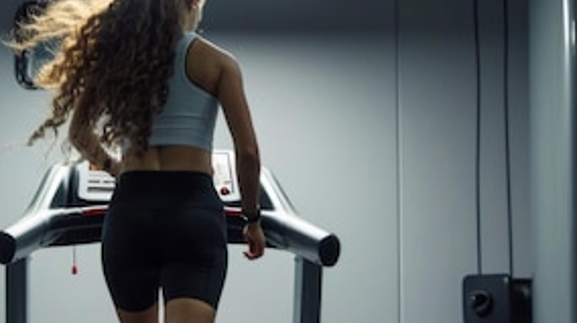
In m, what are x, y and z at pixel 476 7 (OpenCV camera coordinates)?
(1.04, -0.86, 5.20)

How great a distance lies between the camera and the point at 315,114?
4.97 meters

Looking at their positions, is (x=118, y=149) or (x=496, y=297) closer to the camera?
(x=118, y=149)

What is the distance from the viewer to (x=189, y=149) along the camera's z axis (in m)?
2.09

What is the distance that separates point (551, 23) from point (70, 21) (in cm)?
253

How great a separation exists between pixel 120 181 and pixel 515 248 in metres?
3.42

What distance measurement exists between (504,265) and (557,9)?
5.21 feet

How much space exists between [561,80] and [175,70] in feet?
7.72

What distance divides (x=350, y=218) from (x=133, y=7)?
9.85 feet

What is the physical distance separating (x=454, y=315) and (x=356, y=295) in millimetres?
552

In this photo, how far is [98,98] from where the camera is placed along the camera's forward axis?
2.07 m

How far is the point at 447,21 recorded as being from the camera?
17.0 feet

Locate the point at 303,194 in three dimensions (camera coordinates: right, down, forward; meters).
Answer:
(0.08, 0.18, 4.91)

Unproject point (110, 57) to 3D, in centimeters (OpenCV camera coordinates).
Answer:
(-42, -25, 207)

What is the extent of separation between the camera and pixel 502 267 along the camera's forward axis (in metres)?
5.02

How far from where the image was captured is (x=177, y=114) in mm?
2076

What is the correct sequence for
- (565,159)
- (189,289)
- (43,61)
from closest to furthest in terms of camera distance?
(189,289) < (565,159) < (43,61)

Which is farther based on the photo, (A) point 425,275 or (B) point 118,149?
(A) point 425,275

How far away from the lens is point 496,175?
16.7 ft

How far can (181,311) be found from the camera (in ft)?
6.52

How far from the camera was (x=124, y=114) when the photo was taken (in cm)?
203

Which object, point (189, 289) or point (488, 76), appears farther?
point (488, 76)

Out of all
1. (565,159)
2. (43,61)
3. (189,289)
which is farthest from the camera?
(43,61)
